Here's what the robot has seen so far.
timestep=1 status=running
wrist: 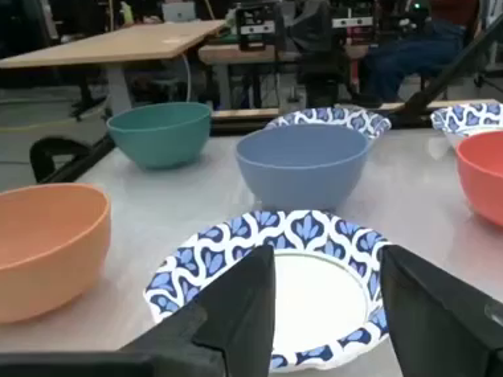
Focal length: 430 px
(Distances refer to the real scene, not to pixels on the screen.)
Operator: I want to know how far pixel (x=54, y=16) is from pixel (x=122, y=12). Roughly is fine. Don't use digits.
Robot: Twenty-one inches.
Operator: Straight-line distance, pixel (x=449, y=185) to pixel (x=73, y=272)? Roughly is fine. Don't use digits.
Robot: Seventeen inches.
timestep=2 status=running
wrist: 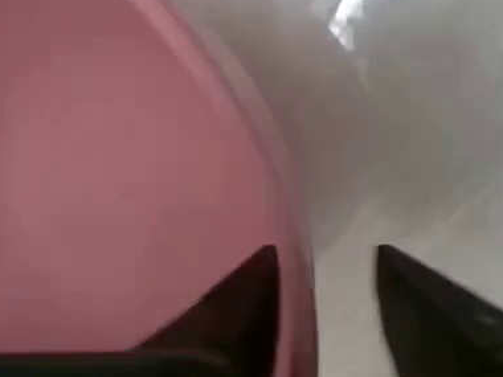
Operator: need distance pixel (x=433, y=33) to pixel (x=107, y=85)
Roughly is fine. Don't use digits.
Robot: Four inches.
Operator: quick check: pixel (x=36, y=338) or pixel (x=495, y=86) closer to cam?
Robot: Pixel (x=495, y=86).
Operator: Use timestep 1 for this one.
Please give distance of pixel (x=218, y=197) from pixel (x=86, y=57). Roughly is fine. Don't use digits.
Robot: Fifty-nine inches.
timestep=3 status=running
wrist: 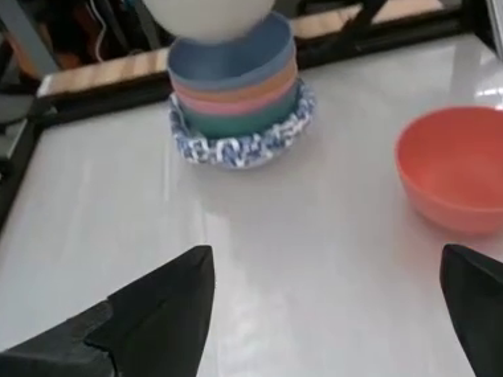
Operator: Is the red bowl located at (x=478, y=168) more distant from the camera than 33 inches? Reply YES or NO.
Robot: NO.
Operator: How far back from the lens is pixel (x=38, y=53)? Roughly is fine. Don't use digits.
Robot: Seventy-five inches.
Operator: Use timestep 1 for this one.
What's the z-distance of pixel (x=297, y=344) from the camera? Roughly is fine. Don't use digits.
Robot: Twelve inches.
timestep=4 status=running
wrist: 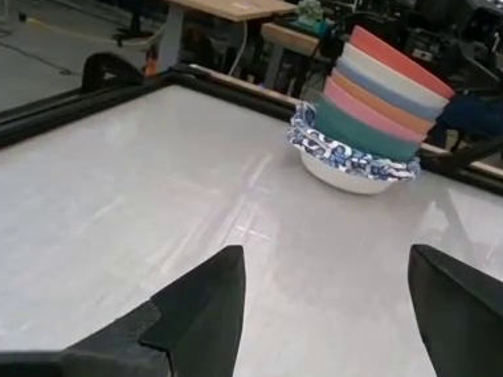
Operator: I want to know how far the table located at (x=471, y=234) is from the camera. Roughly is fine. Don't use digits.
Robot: Twenty-one inches.
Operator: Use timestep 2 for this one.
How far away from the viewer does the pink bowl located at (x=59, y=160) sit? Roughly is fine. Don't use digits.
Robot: Six inches.
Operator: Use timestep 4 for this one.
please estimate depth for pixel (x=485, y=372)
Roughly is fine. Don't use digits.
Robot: Three inches.
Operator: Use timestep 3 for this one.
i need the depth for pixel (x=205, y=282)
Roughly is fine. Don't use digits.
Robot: Four inches.
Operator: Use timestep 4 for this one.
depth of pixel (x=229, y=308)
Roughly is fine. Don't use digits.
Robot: Three inches.
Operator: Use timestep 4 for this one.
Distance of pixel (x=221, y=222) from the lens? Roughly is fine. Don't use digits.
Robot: Sixteen inches.
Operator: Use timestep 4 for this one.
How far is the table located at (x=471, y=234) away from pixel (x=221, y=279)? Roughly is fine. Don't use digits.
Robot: Twenty-two inches.
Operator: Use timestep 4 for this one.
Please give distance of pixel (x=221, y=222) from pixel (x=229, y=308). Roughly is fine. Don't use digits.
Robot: Thirteen inches.
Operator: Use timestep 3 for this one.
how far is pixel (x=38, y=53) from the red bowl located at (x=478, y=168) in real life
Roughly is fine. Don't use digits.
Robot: Seventy-six inches.
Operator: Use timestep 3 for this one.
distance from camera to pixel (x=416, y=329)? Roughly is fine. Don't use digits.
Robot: Fourteen inches.
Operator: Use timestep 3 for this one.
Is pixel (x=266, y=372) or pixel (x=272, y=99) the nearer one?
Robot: Pixel (x=266, y=372).
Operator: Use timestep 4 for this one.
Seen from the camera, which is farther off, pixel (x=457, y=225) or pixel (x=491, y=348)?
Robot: Pixel (x=457, y=225).
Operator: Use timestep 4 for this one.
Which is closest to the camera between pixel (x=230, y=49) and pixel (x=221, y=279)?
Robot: Pixel (x=221, y=279).
